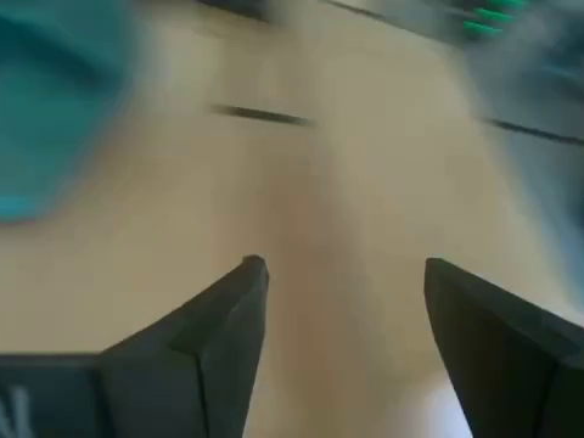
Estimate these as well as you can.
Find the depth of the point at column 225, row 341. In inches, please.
2.8 inches
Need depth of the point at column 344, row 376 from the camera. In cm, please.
33.7 centimetres
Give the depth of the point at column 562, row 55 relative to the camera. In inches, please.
104.1 inches
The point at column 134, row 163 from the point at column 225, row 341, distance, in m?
0.310 metres
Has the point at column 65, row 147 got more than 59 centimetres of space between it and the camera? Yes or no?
No
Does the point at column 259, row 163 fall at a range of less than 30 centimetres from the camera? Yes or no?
No
